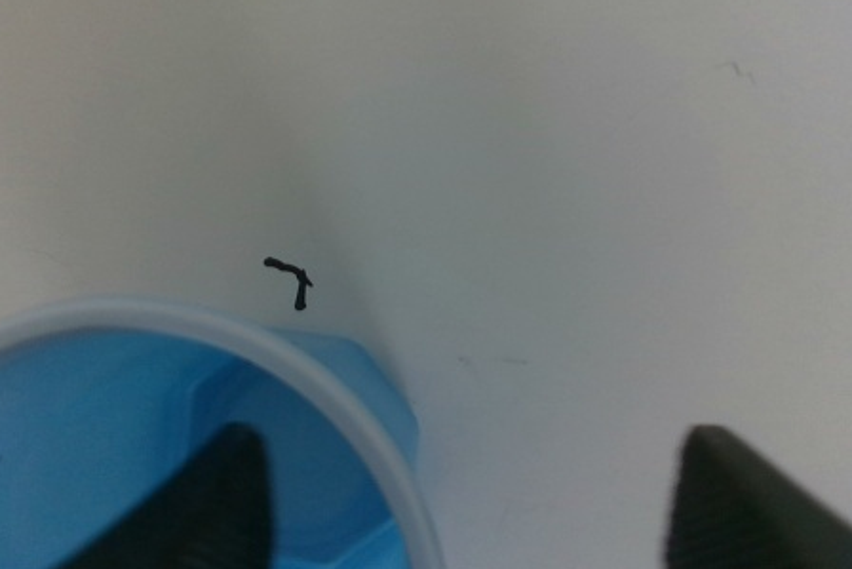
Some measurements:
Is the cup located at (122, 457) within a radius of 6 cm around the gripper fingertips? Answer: No.
